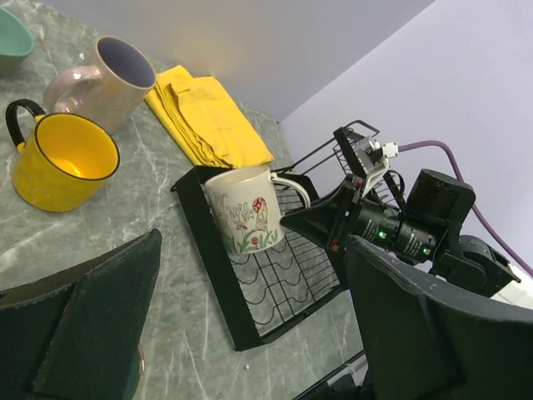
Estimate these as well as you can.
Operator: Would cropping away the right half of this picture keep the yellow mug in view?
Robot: yes
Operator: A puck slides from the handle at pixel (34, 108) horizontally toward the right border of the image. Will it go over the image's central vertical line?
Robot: yes
